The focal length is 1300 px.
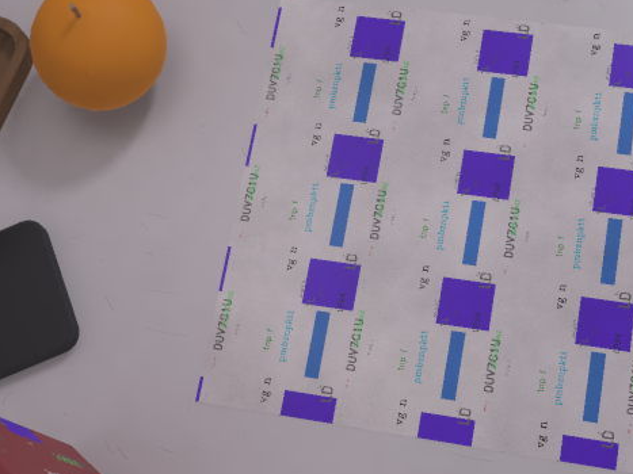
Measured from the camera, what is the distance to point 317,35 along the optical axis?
25.60 inches

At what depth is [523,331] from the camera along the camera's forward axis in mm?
592

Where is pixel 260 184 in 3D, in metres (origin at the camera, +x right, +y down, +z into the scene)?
(-0.027, -0.025, 0.632)

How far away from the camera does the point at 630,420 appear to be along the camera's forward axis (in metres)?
0.574

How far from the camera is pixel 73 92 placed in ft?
2.021

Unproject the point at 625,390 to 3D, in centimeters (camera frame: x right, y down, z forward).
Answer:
(13.8, 6.9, 57.8)

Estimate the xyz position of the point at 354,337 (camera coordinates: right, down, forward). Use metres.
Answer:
(0.018, 0.047, 0.604)

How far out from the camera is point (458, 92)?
630mm

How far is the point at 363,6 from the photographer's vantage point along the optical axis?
2.136ft

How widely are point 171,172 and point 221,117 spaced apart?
0.037 metres

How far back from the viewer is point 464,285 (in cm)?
60.3

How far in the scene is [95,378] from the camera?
0.617 metres

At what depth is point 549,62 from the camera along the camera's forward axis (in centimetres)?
62.8
